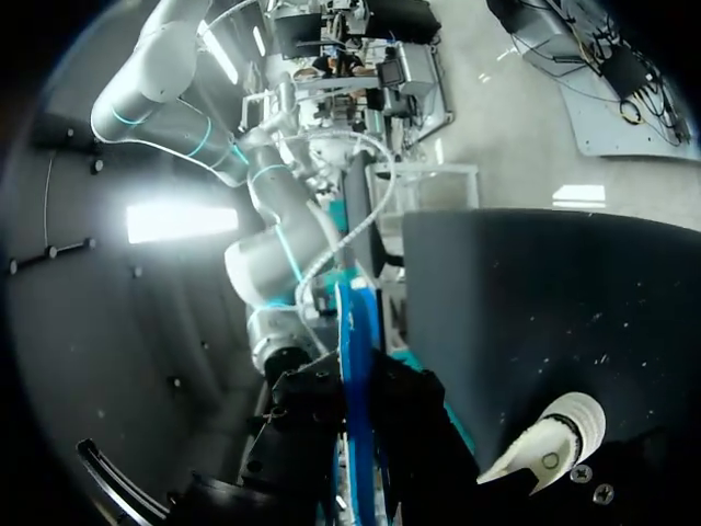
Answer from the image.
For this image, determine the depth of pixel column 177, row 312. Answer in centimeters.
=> I'd say 239.6 cm.
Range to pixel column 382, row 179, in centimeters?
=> Estimated at 119.4 cm.
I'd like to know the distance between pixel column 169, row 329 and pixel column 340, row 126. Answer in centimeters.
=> About 403.6 cm.
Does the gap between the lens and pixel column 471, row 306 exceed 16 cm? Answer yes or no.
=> yes
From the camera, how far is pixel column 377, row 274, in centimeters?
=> It's about 127.9 cm away.
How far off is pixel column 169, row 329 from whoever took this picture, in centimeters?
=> Somewhere near 215.6 cm.
